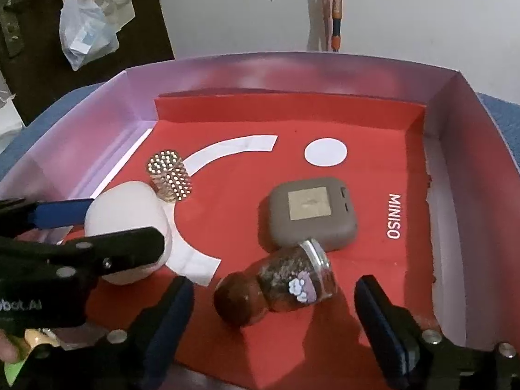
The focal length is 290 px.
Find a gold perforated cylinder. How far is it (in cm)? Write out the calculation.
Position in the image: (170, 175)
Endpoints: (152, 183), (186, 169)
Size in pixels = √((186 − 152)² + (183 − 169)²) = 37 px
Physical size ≈ 2.6 cm
Distance = focal length × physical size ÷ size in pixels = 290 × 2.6 ÷ 37 = 20.4 cm
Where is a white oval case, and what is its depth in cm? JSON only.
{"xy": [124, 205], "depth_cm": 16.7}
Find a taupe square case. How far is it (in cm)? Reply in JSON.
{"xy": [310, 216], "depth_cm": 15.2}
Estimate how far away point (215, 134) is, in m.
0.251
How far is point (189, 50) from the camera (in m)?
1.175
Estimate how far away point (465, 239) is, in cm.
13.6
